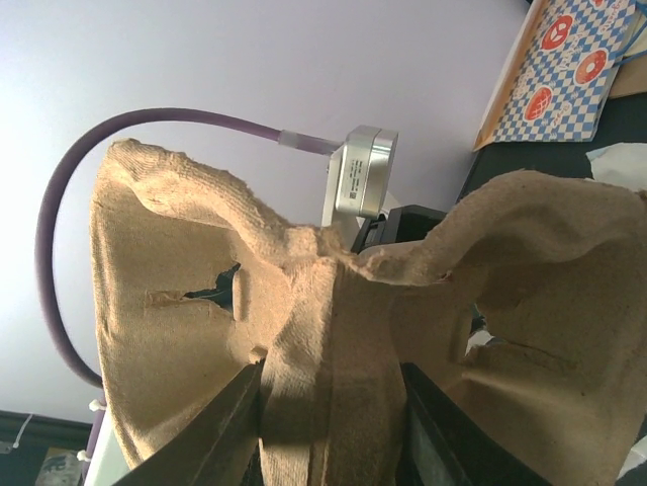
Let me know the depth of pixel (123, 224). Give it in millimetres. Format: JSON Answer: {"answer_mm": 125}
How much distance separates the camera from pixel (339, 362)? Give it in millimetres. Format: JSON Answer: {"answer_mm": 78}
How much farther than pixel (599, 225) is pixel (636, 372) from the camera? Give it in millimetres. Format: JSON Answer: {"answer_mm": 21}
Distance of pixel (290, 153) from the lens? Give it in millimetres. Format: JSON Answer: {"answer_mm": 664}
I'd like the distance from the camera to pixel (225, 256). Give it in millimetres. Format: JSON Answer: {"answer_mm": 143}
Distance between pixel (290, 153) and pixel (339, 362) please
Give it in millimetres. Format: JSON Answer: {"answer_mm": 614}
Any idea how far pixel (225, 256) is from pixel (599, 225)? Give it in millimetres. Format: JSON Answer: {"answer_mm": 111}
Where along the depth axis is pixel (157, 317), counting from the camera? Give it in millimetres. Format: JSON Answer: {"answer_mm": 137}
